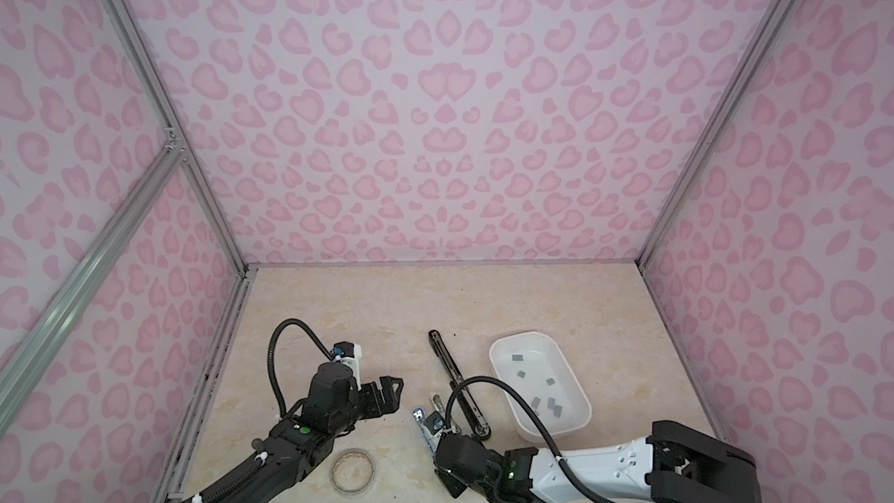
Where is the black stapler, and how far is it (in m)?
(435, 338), 1.039 m
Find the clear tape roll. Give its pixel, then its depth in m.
(352, 472), 0.860 m
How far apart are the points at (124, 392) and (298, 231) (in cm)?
57.0
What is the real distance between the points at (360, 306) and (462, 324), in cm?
27.9
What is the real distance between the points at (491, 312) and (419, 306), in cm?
19.3
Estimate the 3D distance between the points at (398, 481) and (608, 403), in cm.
50.0
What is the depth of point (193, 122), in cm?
94.2
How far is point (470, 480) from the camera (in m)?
0.651
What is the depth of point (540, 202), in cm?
111.4
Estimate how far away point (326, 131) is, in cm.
96.6
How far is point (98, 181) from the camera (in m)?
0.745
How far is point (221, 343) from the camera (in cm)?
110.7
